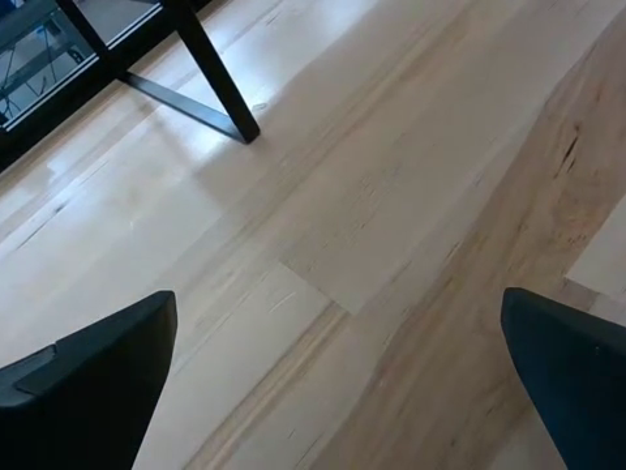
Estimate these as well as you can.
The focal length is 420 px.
Input: Between the point at 84,252 and the point at 43,315, how far is it in centimetres? Return JSON.
Output: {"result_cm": 3.8}
Input: What depth does the camera see the point at 84,252 at in centimetres? Return JSON.
Output: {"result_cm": 22.7}
Input: Let me know the depth of the point at 584,219. [centimetres] Return JSON.
Output: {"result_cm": 13.9}
Input: What is the distance between the camera and the point at 99,136 in centimetres? Return JSON.
Output: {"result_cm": 30.3}
Input: Which is closer to where the photo was taken from, the point at 515,97 or the point at 167,110? Return JSON.
Output: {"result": "point at 515,97"}
Input: What's the depth of the point at 446,248 in this frame in centimetres? Return JSON.
Output: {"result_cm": 15.0}
Input: Guess how far the point at 43,315 is from the lens. [centimetres] Return JSON.
Output: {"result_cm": 20.8}
Input: Tell me the distance between the point at 446,248 and the point at 99,136. [centimetres] Return JSON.
Output: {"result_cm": 26.5}
